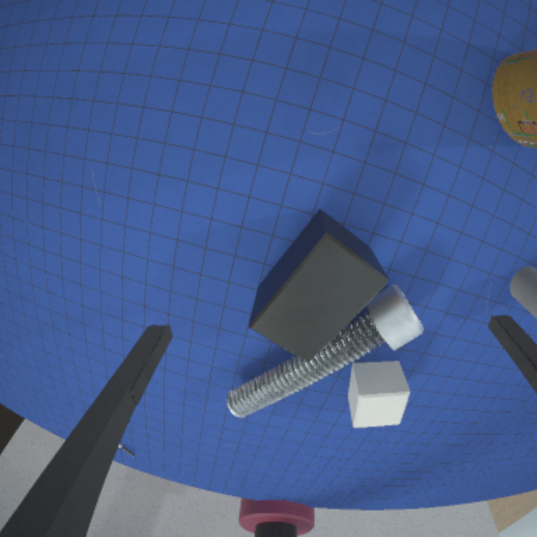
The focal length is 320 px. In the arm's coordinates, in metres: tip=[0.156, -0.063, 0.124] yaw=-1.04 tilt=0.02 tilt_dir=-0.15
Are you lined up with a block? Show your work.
Block: pixel (316, 288)
Where the gripper would land: (329, 284)
Offset right in the image ≈ -0.005 m
Offset up in the image ≈ -0.003 m
Image right, in the arm's axes = (cos(yaw), sin(yaw)) = (cos(-1.04), sin(-1.04)) = (0.506, -0.862)
Image up, in the arm's axes = (-sin(yaw), cos(yaw)) = (0.862, 0.506)
Move = offset right × image right + offset up × image up = -0.005 × (0.506, -0.862) + (-0.003) × (0.862, 0.506) = (-0.005, 0.003) m
Target = tip + move = (0.156, -0.063) + (-0.005, 0.003) = (0.151, -0.060) m
Length of the move = √((-0.005)² + 0.003²) = 0.006 m
Lined up (within 0.02 m)? 0.006 < 0.02, so yes
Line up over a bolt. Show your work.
Bolt: pixel (336, 354)
Where the gripper would land: (329, 284)
Offset right in the image ≈ 0.006 m
Offset up in the image ≈ -0.052 m
Image right, in the arm's axes = (cos(yaw), sin(yaw)) = (cos(-1.04), sin(-1.04)) = (0.506, -0.862)
Image up, in the arm's axes = (-sin(yaw), cos(yaw)) = (0.862, 0.506)
Move = offset right × image right + offset up × image up = 0.006 × (0.506, -0.862) + (-0.052) × (0.862, 0.506) = (-0.042, -0.031) m
Target = tip + move = (0.156, -0.063) + (-0.042, -0.031) = (0.114, -0.094) m
Length of the move = √((-0.042)² + (-0.031)²) = 0.052 m
Lined up to begin with (within 0.02 m)? 0.052 ≥ 0.02, so no
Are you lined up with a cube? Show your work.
Cube: pixel (378, 393)
Where the gripper would land: (329, 284)
Offset right in the image ≈ 0.032 m
Offset up in the image ≈ -0.078 m
Image right, in the arm's axes = (cos(yaw), sin(yaw)) = (cos(-1.04), sin(-1.04)) = (0.506, -0.862)
Image up, in the arm's axes = (-sin(yaw), cos(yaw)) = (0.862, 0.506)
Move = offset right × image right + offset up × image up = 0.032 × (0.506, -0.862) + (-0.078) × (0.862, 0.506) = (-0.051, -0.067) m
Target = tip + move = (0.156, -0.063) + (-0.051, -0.067) = (0.105, -0.130) m
Length of the move = √((-0.051)² + (-0.067)²) = 0.084 m
Lined up (within 0.02 m)? 0.084 ≥ 0.02, so no
